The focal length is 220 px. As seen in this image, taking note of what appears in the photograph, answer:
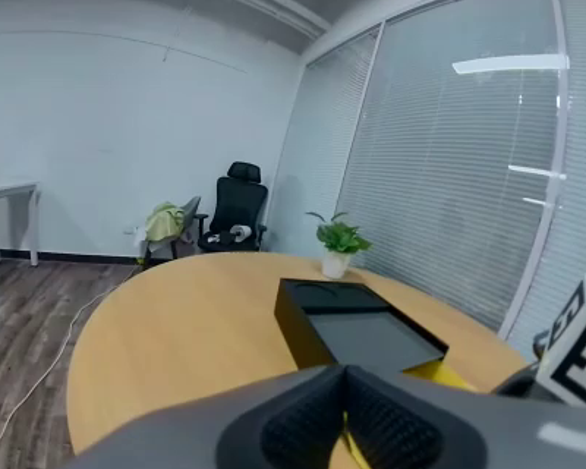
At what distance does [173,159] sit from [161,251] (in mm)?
919

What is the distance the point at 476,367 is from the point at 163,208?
2.328 metres

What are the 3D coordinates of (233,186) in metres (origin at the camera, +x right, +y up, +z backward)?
(-0.597, 0.477, -2.227)

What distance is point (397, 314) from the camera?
36.4 cm

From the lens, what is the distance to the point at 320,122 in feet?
5.600

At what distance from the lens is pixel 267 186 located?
2.426 metres

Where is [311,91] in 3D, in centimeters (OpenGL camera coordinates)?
(12.9, 134.6, -191.5)

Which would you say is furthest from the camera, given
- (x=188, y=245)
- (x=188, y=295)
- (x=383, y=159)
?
(x=188, y=245)

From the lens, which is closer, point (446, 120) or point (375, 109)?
point (446, 120)

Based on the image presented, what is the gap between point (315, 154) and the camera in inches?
66.73

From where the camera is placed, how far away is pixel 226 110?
2150 mm

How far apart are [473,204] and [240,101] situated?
232.0 cm

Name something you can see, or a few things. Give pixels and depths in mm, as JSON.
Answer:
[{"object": "box", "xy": [355, 330], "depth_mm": 301}]

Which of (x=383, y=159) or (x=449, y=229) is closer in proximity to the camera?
(x=449, y=229)

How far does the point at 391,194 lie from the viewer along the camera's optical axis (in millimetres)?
1034

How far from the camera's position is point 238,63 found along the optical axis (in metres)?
2.059

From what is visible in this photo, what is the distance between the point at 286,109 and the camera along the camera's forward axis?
2.358m

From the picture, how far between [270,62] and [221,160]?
47.87 inches
